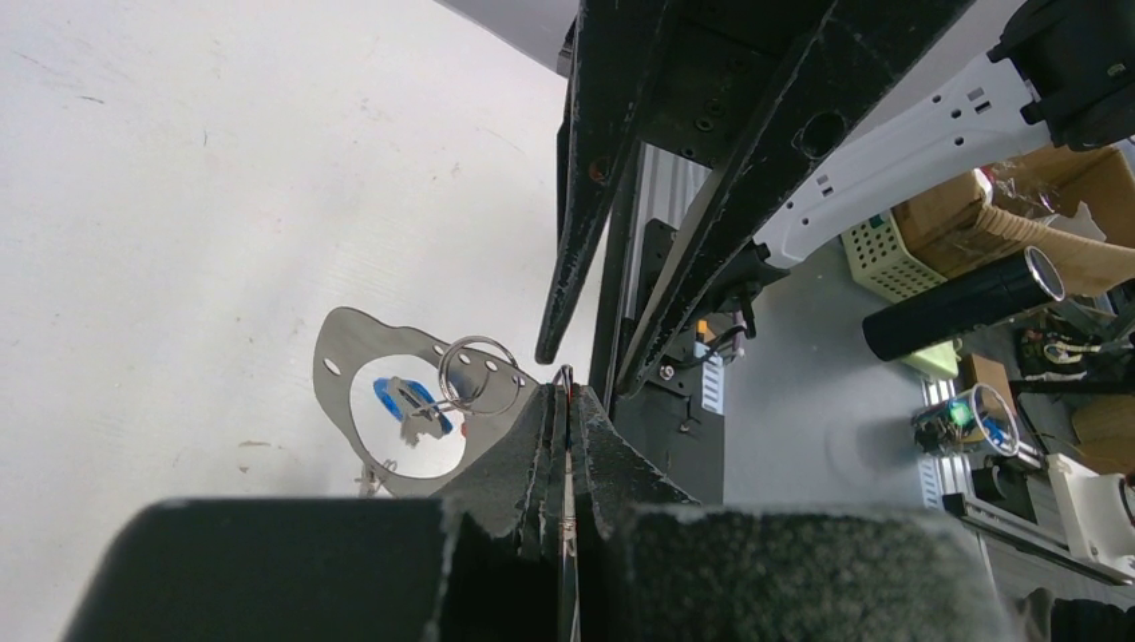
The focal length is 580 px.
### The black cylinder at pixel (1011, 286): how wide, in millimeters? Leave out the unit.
67

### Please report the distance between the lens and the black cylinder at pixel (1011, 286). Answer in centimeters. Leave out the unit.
65.5

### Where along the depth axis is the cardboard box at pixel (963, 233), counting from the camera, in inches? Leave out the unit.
27.6

